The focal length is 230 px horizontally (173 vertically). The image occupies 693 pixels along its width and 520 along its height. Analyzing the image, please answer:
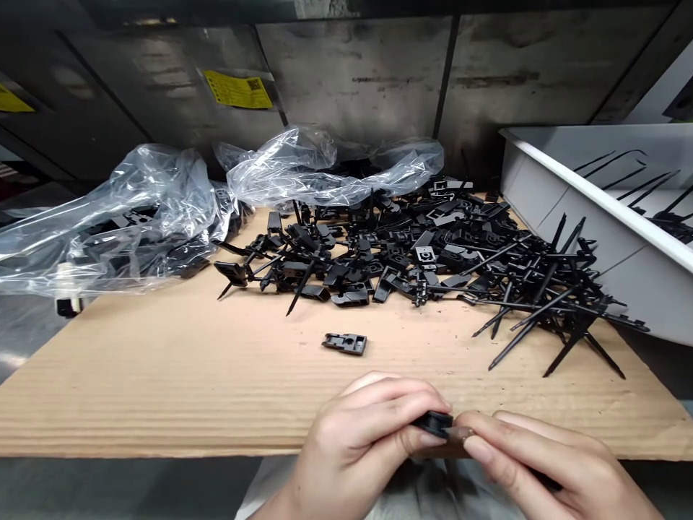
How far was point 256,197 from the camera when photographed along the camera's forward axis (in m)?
0.293

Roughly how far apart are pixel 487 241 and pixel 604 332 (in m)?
0.159

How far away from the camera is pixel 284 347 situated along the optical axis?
22.6cm

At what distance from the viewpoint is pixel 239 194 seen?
0.952ft

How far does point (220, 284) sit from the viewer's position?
0.300 metres

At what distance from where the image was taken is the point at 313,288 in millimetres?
252

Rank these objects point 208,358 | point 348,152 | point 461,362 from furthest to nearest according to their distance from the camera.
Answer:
point 348,152 > point 208,358 > point 461,362

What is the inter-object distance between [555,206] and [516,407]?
28.5 centimetres

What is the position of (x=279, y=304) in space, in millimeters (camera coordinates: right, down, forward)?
(-73, 65, 266)

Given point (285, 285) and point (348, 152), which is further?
point (348, 152)

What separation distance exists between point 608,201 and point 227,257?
428 mm

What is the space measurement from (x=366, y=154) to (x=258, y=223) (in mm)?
254

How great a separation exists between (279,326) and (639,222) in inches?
13.24

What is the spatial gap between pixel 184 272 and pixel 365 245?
0.231m

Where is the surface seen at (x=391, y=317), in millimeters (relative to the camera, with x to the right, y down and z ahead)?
(47, 78, 232)

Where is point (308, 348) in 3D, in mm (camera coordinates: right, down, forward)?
(-35, 110, 221)

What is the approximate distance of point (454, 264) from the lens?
249mm

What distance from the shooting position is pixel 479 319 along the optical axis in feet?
0.713

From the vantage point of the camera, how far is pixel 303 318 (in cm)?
24.7

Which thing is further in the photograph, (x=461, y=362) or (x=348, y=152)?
(x=348, y=152)

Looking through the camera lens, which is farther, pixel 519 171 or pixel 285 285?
pixel 519 171

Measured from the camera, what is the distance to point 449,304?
23.3 centimetres

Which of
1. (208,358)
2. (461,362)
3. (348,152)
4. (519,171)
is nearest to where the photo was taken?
(461,362)
